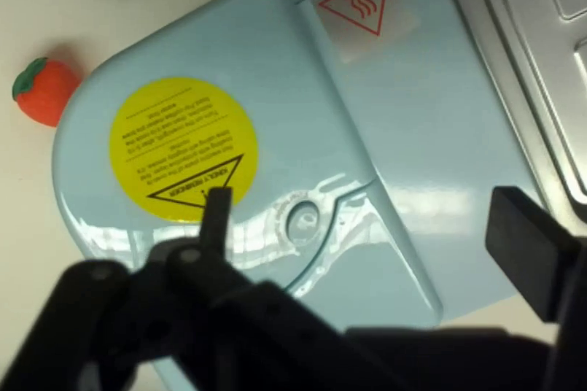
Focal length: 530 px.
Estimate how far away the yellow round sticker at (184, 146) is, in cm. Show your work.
Actual span ≈ 6.5 cm
Endpoints: (117, 179), (247, 116)
Span in the image = sqrt((247 - 117)^2 + (179 - 116)^2) = 144 px
Depth = focal length * actual span / span in the image = 530 * 6.5 / 144 = 23.9 cm
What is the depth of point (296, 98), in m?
0.220
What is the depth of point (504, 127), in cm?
22.2
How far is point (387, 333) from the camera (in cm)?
9.8
